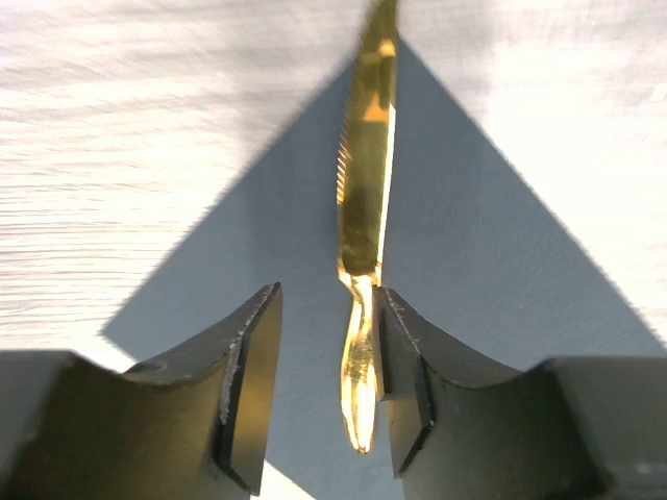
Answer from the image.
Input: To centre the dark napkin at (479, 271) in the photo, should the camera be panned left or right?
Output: right
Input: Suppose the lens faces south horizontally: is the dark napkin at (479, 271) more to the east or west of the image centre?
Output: west
